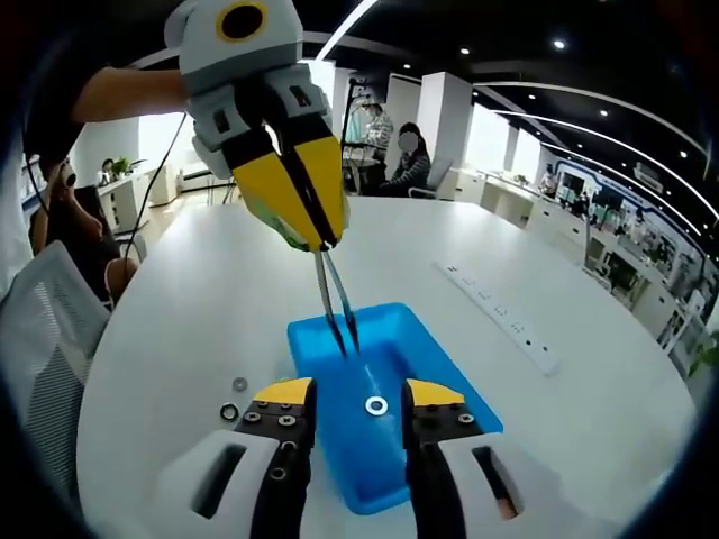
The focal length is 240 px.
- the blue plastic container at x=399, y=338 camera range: 246 mm.
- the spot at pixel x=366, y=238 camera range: 495 mm.
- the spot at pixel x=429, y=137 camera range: 3570 mm.
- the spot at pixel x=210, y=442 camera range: 46 mm.
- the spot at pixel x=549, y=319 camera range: 317 mm.
